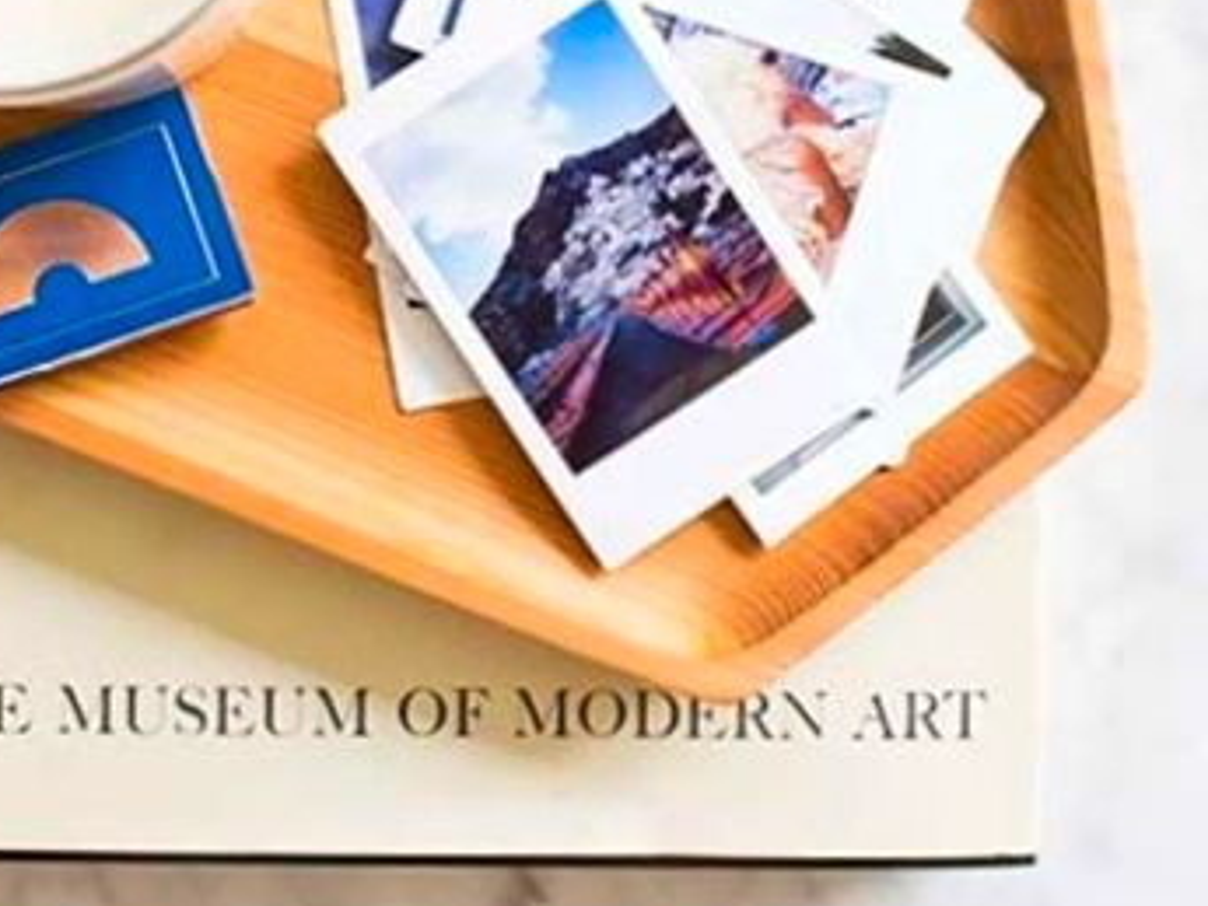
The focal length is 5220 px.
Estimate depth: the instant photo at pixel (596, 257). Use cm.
Approximately 86.4 cm

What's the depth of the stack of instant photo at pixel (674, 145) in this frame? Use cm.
Approximately 86.4 cm

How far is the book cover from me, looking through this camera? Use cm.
Approximately 88.4 cm

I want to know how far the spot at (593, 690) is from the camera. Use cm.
Approximately 88.4 cm

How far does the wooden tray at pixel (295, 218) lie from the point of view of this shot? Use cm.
Approximately 86.7 cm

